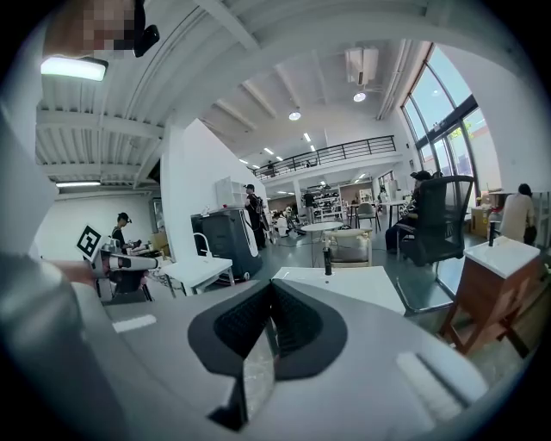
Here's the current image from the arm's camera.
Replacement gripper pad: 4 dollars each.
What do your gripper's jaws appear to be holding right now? They don't appear to be holding any object.
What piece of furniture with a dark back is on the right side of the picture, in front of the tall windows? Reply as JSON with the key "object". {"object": "office chair"}
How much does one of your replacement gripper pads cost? 4 dollars
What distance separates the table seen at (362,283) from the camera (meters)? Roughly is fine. That's 0.6 meters.
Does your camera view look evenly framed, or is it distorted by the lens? It is distorted by a wide fisheye lens, with dark, rounded corners.
